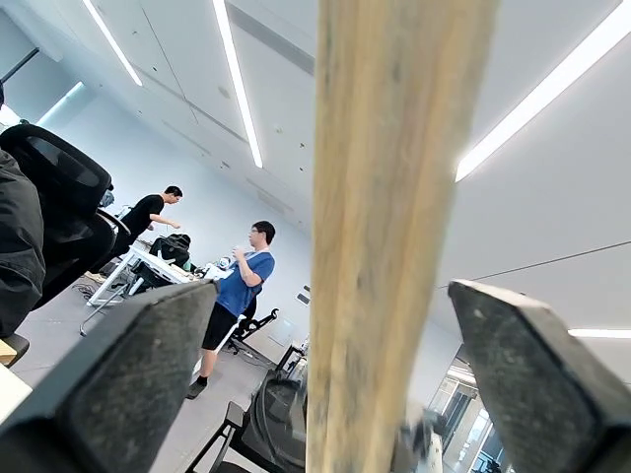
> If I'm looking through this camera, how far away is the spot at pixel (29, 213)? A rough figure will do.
Depth: 655 mm.
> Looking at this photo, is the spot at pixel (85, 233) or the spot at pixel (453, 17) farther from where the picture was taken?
The spot at pixel (85, 233), it's more distant.
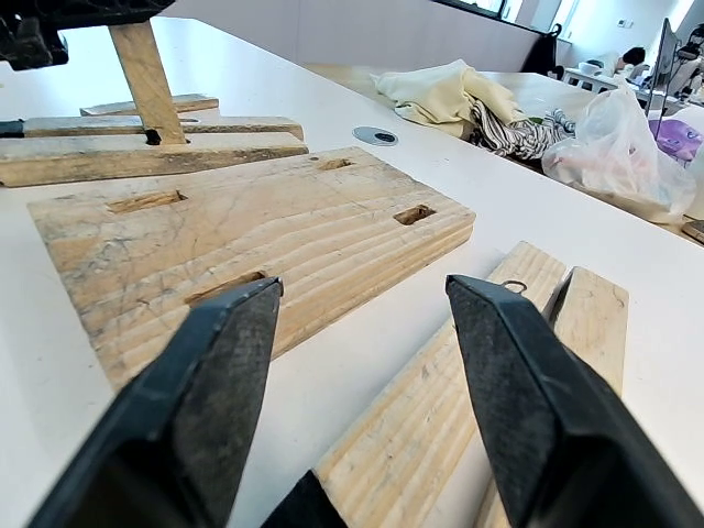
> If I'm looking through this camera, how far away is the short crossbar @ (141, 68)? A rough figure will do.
Depth: 226 mm.
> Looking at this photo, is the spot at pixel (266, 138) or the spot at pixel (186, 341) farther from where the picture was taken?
The spot at pixel (266, 138), it's more distant.
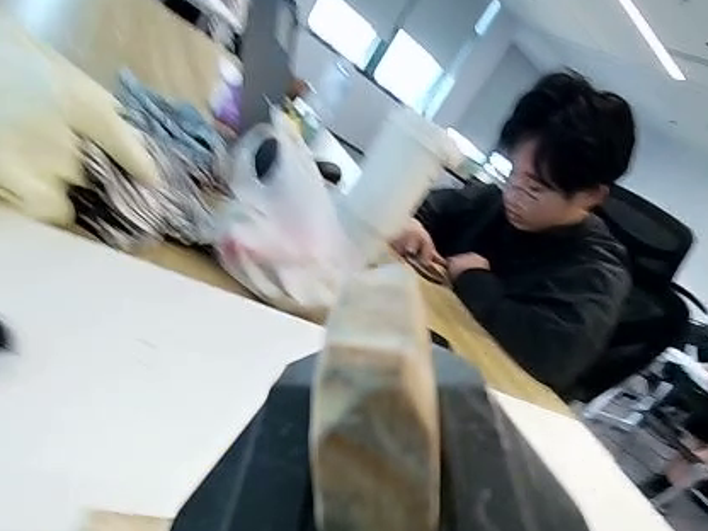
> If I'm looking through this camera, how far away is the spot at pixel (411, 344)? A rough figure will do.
Depth: 62 mm.
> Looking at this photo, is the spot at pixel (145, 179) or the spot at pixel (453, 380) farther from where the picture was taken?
The spot at pixel (145, 179), it's more distant.
